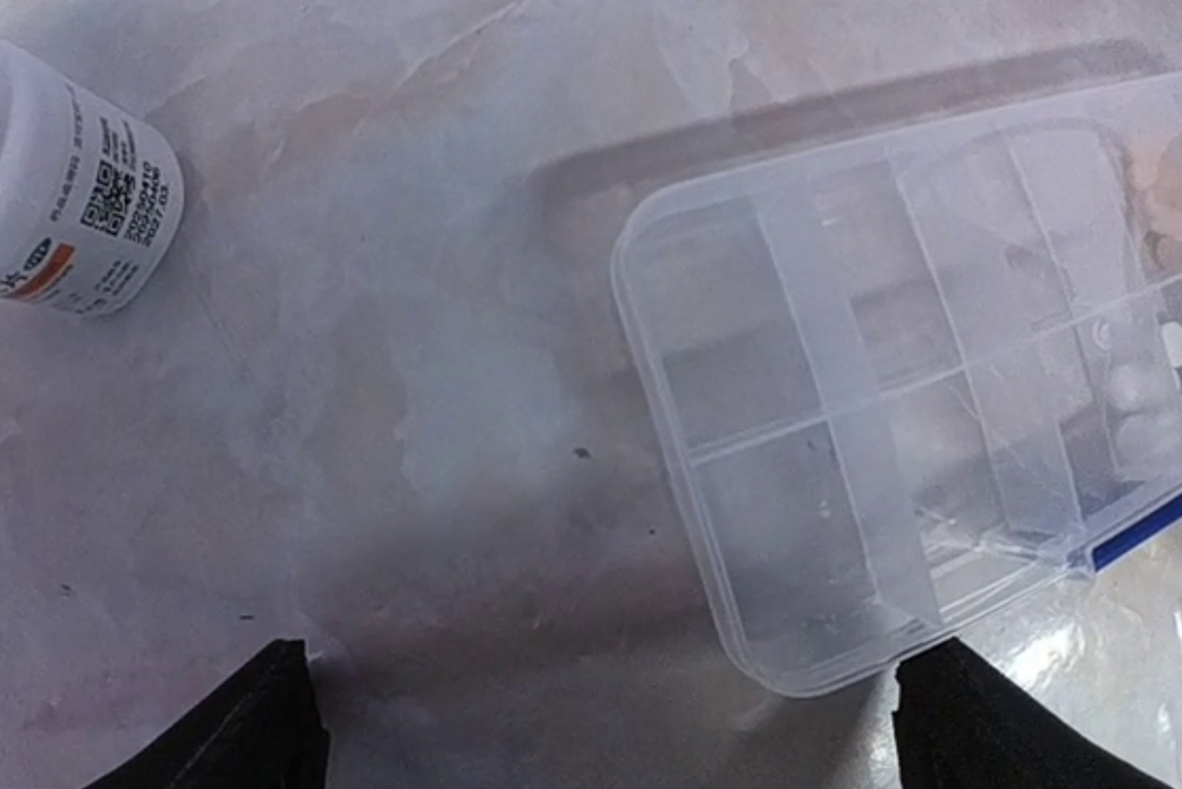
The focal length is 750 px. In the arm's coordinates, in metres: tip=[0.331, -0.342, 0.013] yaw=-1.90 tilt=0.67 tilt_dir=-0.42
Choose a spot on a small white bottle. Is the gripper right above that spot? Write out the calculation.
Small white bottle: at (49, 189)
Spot straight below the gripper: (604, 672)
Offset right in the image ≈ -0.070 m
Offset up in the image ≈ 0.062 m
Image right, in the arm's axes = (cos(yaw), sin(yaw)) = (cos(-1.90), sin(-1.90)) = (-0.323, -0.946)
Image up, in the arm's axes = (-sin(yaw), cos(yaw)) = (0.946, -0.323)
Move = offset right × image right + offset up × image up = -0.070 × (-0.323, -0.946) + 0.062 × (0.946, -0.323) = (0.081, 0.046) m
New position = tip + move = (0.331, -0.342) + (0.081, 0.046) = (0.412, -0.296) m
Distance to move = √(0.081² + 0.046²) = 0.093 m
Lined up (within 0.02 m)? 0.093 ≥ 0.02, so no
